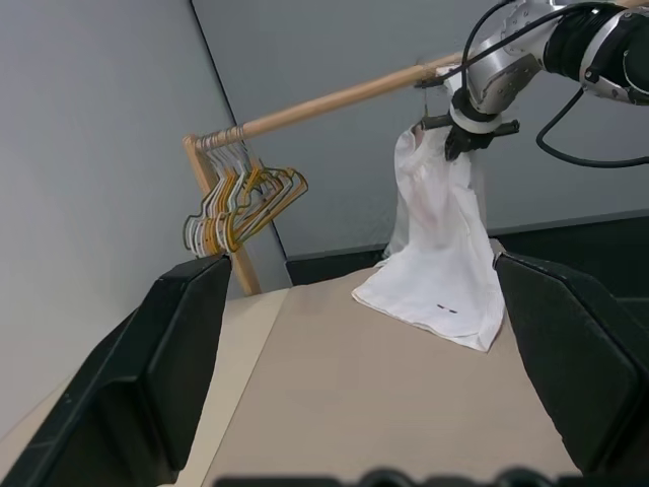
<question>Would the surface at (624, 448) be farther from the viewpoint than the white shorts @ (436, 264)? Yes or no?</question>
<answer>No.</answer>
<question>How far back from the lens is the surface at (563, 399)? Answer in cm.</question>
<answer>Roughly 7.7 centimeters from the viewpoint.</answer>
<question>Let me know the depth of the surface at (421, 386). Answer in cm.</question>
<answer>42.4 centimeters, roughly.</answer>
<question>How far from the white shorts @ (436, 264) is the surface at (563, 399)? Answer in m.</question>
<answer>Around 0.580 meters, point to point.</answer>
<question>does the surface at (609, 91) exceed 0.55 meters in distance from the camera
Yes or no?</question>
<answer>No.</answer>
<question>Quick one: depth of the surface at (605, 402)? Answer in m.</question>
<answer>The surface at (605, 402) sits about 0.065 meters away.</answer>
